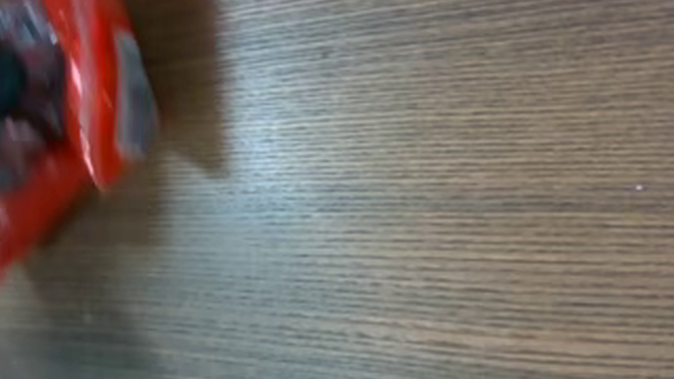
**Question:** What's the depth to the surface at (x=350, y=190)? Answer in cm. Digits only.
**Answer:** 24.4

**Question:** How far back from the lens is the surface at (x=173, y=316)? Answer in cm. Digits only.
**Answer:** 27.5

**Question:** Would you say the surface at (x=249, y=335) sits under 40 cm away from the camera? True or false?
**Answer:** True.

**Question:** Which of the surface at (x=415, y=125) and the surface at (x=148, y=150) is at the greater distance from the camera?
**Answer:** surface at (x=148, y=150)

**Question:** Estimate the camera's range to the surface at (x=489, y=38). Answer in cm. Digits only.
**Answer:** 22.5

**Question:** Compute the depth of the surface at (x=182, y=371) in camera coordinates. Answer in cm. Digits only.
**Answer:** 27.6

